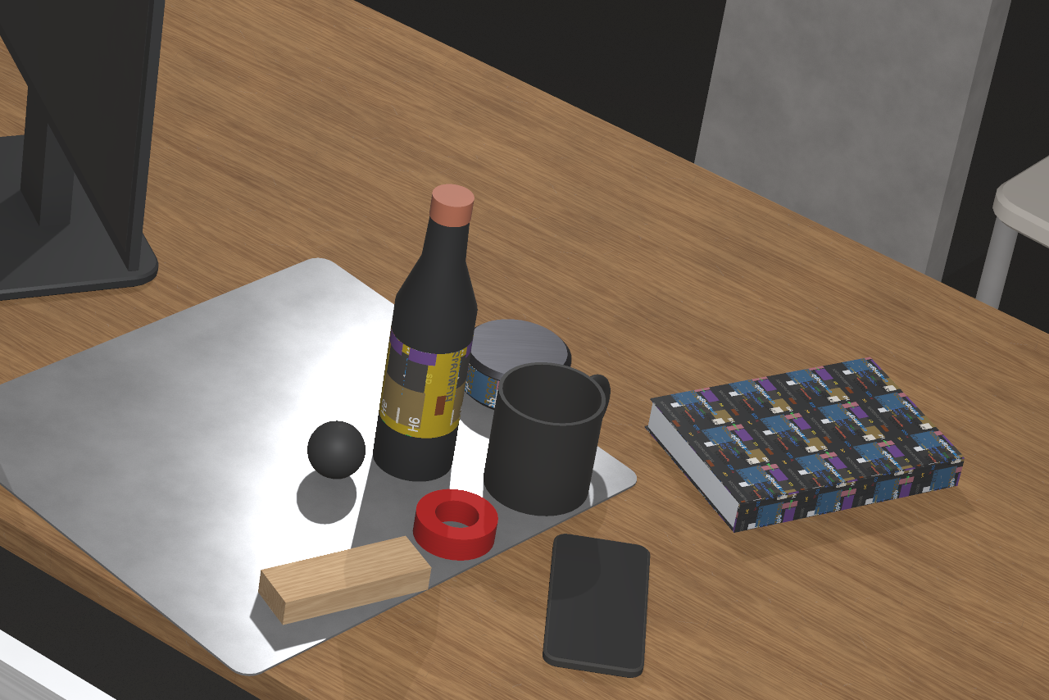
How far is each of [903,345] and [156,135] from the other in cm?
64.5

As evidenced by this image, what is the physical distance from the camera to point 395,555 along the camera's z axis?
250.6 centimetres

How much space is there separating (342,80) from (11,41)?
38.4 cm

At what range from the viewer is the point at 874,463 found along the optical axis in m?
2.674

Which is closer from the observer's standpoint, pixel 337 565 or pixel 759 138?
pixel 337 565

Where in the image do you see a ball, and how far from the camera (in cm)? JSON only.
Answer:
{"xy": [336, 449], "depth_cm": 257.6}

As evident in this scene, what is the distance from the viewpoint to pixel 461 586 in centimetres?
252.4

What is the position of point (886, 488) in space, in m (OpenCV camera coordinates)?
(0.272, 0.105, 2.676)

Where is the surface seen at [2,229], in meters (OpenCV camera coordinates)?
(-0.411, -0.095, 2.797)

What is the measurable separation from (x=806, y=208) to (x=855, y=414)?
1.262 meters

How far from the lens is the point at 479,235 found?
2.909m

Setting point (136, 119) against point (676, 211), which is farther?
point (676, 211)

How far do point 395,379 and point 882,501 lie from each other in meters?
0.390

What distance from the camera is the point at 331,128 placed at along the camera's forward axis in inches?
118.71

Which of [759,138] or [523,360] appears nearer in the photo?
[523,360]

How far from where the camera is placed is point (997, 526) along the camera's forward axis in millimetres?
2677

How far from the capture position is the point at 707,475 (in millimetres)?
2648

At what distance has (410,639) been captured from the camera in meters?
2.466
